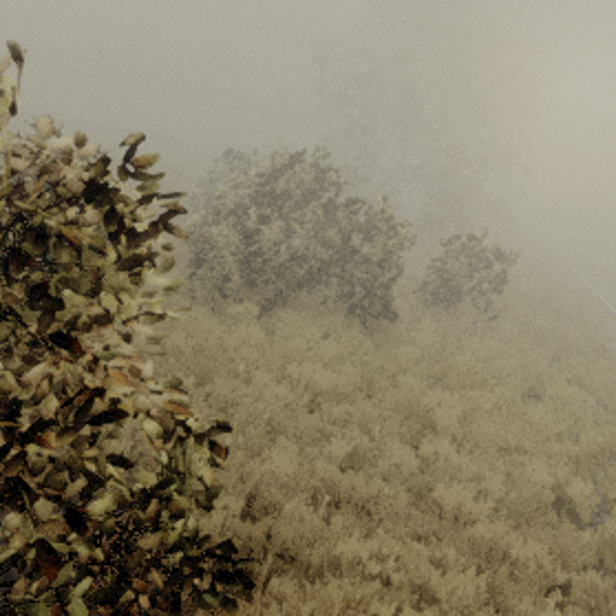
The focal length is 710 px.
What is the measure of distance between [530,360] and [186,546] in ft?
38.6

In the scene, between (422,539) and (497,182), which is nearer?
(422,539)

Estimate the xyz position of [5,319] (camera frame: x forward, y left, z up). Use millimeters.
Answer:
(4411, 1769, -16)

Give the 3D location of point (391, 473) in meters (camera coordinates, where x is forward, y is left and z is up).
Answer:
(8.94, -1.04, -1.88)

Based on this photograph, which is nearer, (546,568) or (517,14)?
(546,568)

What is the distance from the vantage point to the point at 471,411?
447 inches

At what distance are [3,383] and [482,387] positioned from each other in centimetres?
1016

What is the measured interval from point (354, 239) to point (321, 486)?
7.51 m

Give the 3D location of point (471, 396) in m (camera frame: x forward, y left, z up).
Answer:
(11.35, -2.59, -1.28)

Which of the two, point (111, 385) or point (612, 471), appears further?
point (612, 471)

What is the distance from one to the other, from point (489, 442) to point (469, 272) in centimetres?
918

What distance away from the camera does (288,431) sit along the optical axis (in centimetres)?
963

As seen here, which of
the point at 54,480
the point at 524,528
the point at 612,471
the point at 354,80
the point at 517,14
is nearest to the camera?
the point at 54,480

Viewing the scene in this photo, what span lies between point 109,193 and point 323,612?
372 cm

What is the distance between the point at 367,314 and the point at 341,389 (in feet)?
18.0

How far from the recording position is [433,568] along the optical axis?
7.31m

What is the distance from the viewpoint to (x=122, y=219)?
158 inches

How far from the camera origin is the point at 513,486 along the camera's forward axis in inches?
370

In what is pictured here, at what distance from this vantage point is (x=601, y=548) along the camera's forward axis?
854 centimetres

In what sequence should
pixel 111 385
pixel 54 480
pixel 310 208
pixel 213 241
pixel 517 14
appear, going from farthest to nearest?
pixel 517 14 → pixel 310 208 → pixel 213 241 → pixel 54 480 → pixel 111 385
